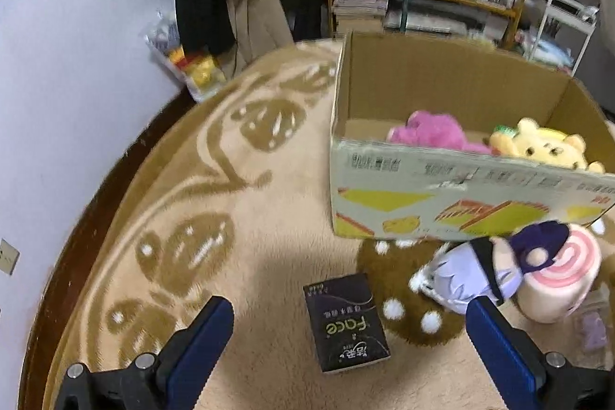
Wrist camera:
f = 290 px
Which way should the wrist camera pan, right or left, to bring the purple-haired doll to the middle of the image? right
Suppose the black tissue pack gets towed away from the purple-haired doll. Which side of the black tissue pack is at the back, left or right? right
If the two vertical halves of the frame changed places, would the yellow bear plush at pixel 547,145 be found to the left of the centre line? yes
